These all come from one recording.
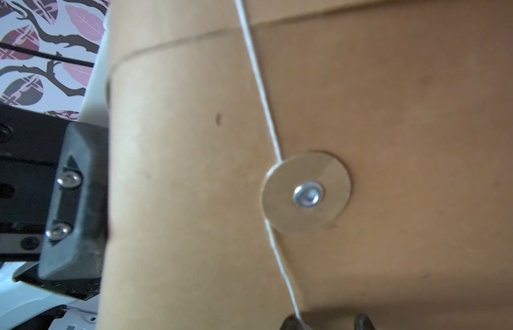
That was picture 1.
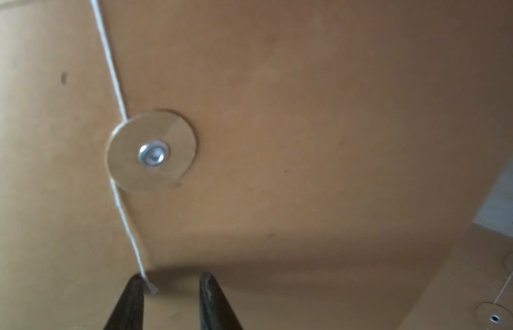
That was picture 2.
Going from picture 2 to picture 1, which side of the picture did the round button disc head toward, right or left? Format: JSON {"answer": "right"}
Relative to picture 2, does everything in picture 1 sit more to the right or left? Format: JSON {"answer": "right"}
